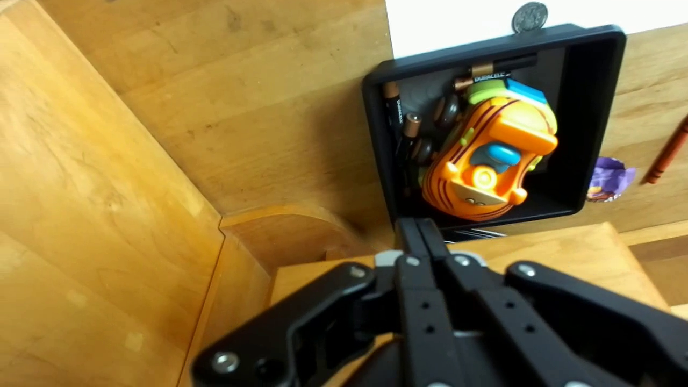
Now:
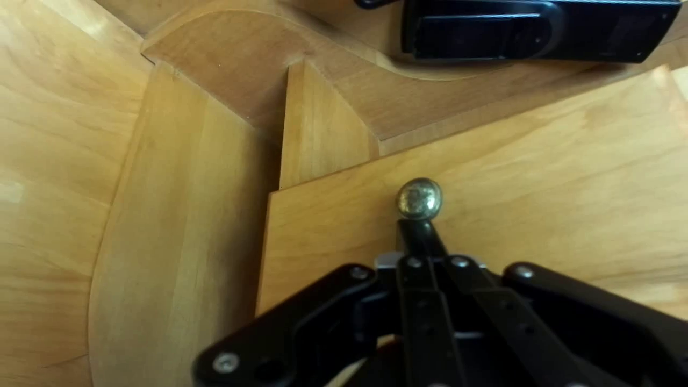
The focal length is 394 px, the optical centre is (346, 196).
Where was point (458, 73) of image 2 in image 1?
hidden
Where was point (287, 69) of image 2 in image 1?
[325, 252]
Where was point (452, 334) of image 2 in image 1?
on the gripper
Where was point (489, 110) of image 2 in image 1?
hidden
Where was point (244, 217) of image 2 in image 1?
hidden
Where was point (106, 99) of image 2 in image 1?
[195, 265]
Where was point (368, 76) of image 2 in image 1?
hidden
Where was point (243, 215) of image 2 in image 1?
hidden
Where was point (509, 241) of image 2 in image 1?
out of view
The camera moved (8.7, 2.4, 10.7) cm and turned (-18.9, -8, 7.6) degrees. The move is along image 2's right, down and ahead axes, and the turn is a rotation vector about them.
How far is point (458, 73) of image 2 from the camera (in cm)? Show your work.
Same point in image 1: hidden, so can't triangulate
Estimated depth ≈ 35.3 cm
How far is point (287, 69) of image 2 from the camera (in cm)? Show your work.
Same point in image 1: (325, 252)
Lens distortion: small
Corrected for the turn = (325, 252) rotated by (18.9, 8, -7.6) degrees = (379, 120)
Parallax in x = 379 - 287 = 92 px
Pixels from centre = 379 - 346 = 33 px
Depth = (focal length × move right - pixels from centre × move ahead) / parallax = (394 × 8.7 - 33 × 10.7) / 92 = (3427.8 - 353.1) / 92 = 3074.7 / 92 = 33.4 cm
